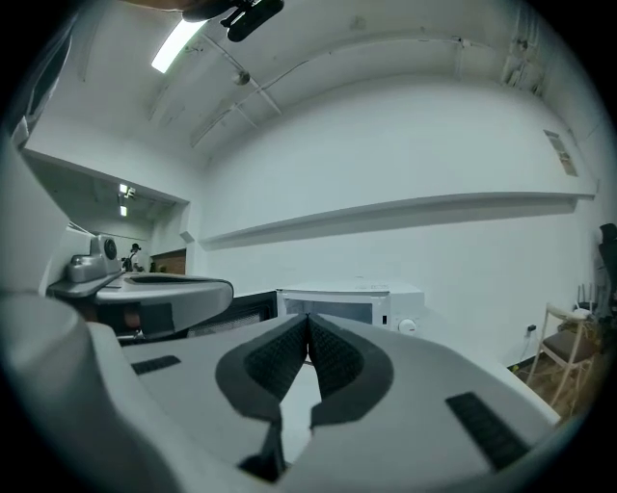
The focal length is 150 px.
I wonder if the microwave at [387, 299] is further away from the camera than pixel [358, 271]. no
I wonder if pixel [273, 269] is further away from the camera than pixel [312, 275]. yes
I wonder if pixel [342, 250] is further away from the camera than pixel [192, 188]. no
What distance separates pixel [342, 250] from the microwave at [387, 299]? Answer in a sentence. The distance is about 0.779 m.
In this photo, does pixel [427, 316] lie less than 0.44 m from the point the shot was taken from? no
